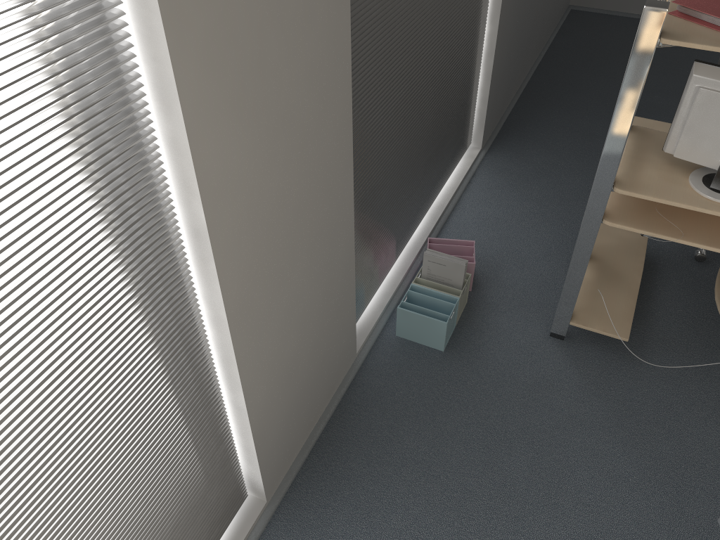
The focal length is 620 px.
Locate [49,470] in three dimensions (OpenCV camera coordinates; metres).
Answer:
(-0.65, 0.42, 1.31)

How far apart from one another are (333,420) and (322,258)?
848 mm

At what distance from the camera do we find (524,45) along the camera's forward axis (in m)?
4.64

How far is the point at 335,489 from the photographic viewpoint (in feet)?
8.02

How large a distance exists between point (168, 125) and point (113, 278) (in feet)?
1.13

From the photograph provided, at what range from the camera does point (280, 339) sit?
6.72 ft

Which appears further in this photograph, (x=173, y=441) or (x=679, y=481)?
(x=679, y=481)

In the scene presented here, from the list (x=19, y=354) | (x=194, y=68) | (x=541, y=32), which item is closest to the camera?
(x=19, y=354)

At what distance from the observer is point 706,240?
2.42m

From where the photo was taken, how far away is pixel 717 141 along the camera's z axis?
7.68 feet

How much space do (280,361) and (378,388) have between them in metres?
0.82

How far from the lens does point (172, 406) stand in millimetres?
1677

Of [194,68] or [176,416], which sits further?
[176,416]

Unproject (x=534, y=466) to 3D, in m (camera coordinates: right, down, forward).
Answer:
(0.70, 0.79, 2.51)

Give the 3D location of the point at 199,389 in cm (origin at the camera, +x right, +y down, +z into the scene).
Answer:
(-46, 34, 179)

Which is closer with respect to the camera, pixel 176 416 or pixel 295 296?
pixel 176 416

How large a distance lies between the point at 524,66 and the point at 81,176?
4.38m

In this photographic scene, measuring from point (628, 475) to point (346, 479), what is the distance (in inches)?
44.1

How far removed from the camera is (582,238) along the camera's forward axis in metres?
2.61

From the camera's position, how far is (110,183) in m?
1.23

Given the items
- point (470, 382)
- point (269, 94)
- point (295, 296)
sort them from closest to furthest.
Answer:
point (269, 94), point (295, 296), point (470, 382)

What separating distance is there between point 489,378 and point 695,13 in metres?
1.64

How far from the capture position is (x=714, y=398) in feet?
9.03
